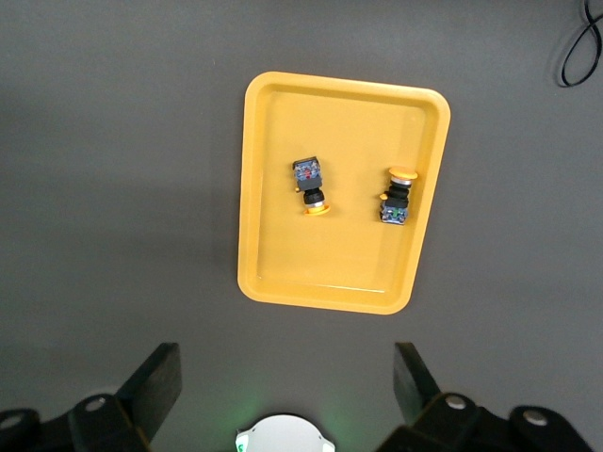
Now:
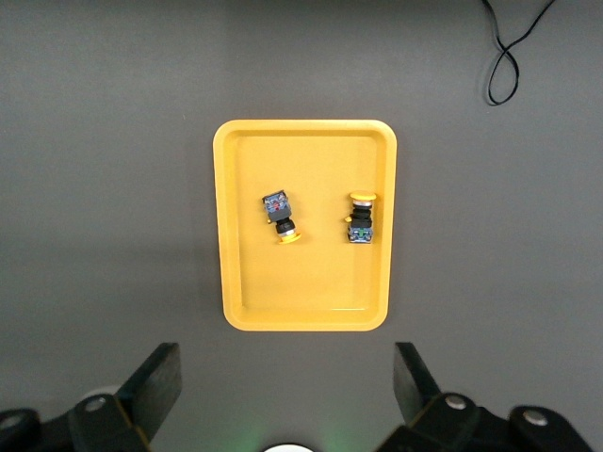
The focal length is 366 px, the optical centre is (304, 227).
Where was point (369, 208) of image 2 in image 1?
[408, 187]
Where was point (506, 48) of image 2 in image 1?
[593, 20]
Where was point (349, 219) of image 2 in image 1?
[384, 197]
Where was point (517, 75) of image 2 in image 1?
[598, 55]
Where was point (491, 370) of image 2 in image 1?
[503, 365]
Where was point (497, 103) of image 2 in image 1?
[568, 84]
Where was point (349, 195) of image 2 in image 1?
[387, 170]
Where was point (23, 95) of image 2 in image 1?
[29, 14]
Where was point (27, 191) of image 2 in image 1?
[32, 128]
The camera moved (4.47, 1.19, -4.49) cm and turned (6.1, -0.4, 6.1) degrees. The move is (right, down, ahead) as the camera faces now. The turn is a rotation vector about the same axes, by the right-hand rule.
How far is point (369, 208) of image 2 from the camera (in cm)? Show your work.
Match in image 1: (408, 187)
Lens distortion: small
Corrected for the turn = (408, 187) rotated by (-6.1, 0.4, -6.1) degrees = (407, 215)
Disparity in x = 407 − 369 = 38 px
Pixels from centre = 407 − 304 = 103 px
Depth = (focal length × move right − pixels from centre × move ahead) ÷ disparity = (366 × 4.47 − 103 × (-4.49)) ÷ 38 = (1636.02 − (-462.47)) ÷ 38 = 2098.49 ÷ 38 = 55.2 cm
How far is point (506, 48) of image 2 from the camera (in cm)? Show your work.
Match in image 1: (593, 20)
Lens distortion: small
Corrected for the turn = (593, 20) rotated by (-6.1, 0.4, -6.1) degrees = (560, 40)
Disparity in x = 560 − 506 = 54 px
Pixels from centre = 560 − 304 = 256 px
Depth = (focal length × move right − pixels from centre × move ahead) ÷ disparity = (366 × 4.47 − 256 × (-4.49)) ÷ 54 = (1636.02 − (-1149.44)) ÷ 54 = 2785.46 ÷ 54 = 51.6 cm
